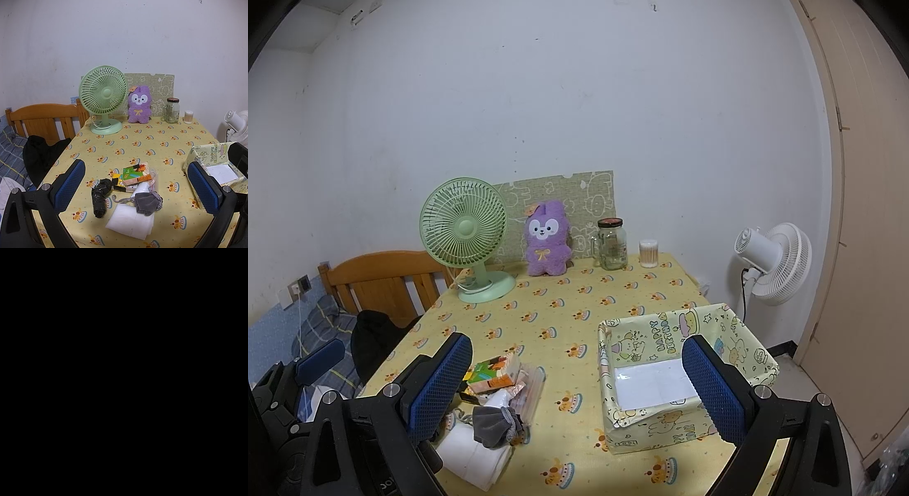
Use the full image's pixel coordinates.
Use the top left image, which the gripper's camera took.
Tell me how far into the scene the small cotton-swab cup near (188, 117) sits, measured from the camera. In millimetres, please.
approximately 718 millimetres
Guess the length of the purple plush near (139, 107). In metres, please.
approximately 0.225 metres
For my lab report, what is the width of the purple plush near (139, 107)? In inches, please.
approximately 5.0 inches
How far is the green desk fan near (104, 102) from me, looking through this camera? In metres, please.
approximately 0.514 metres
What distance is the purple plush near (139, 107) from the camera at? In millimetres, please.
approximately 708 millimetres
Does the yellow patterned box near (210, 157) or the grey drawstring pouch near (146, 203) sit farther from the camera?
the yellow patterned box
